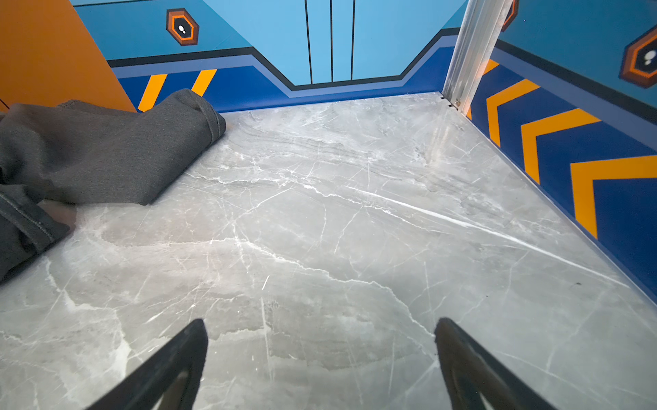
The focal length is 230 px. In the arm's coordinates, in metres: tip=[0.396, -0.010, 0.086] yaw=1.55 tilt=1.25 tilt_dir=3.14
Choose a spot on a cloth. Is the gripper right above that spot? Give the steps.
Cloth: at (80, 152)
Where the gripper would land: (325, 370)
Offset right in the image: about -0.311 m
Offset up in the image: about 0.221 m
Image right, in the arm's axes = (cos(yaw), sin(yaw)) = (cos(1.55), sin(1.55)) = (0.021, 1.000)
Image up, in the arm's axes = (-sin(yaw), cos(yaw)) = (-1.000, 0.021)
Move = offset right * image right + offset up * image up = -0.311 * (0.021, 1.000) + 0.221 * (-1.000, 0.021) = (-0.228, -0.306) m
New position = tip + move = (0.396, -0.010) + (-0.228, -0.306) = (0.168, -0.316) m
Length of the move = sqrt((-0.228)^2 + (-0.306)^2) = 0.382 m
Lined up (within 0.02 m)? 0.382 >= 0.02, so no
